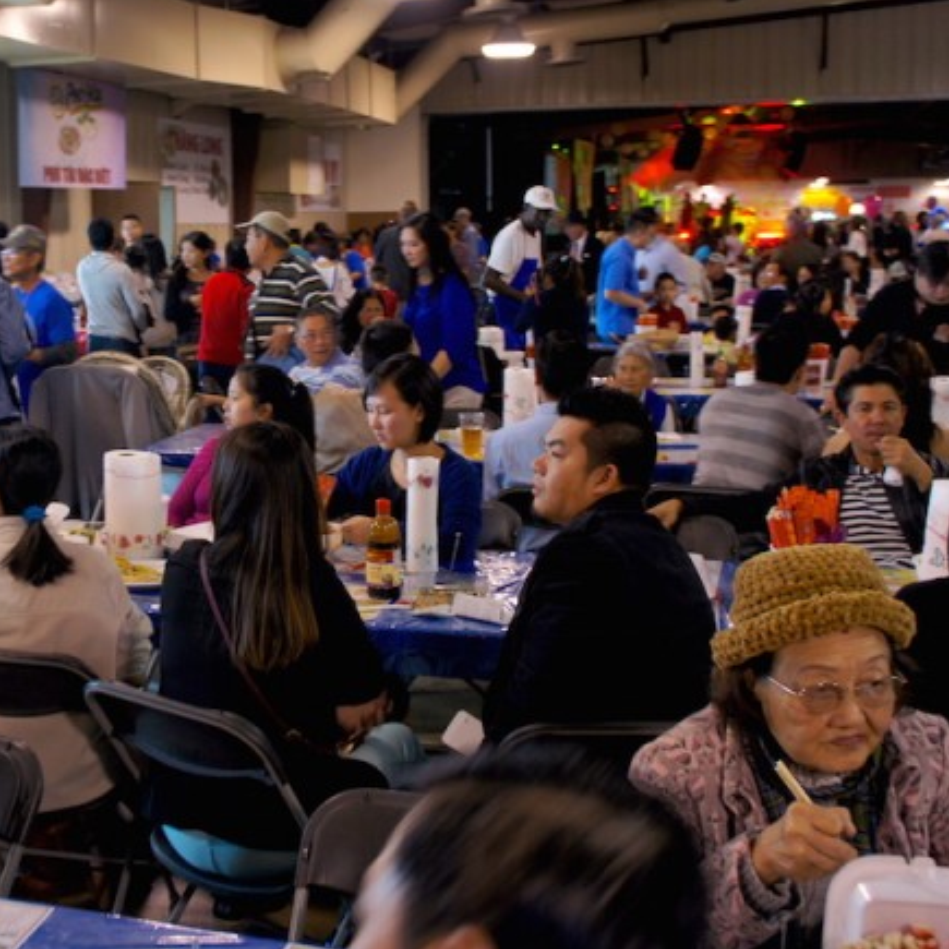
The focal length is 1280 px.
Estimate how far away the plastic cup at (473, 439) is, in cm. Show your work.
Edges: (472, 411), (472, 461)
Physical size ~ 17.7 cm
Apparent size = 461 - 411 = 50 px
Depth = focal length * physical size / apparent size = 1280 * 17.7 / 50 = 453.1 cm
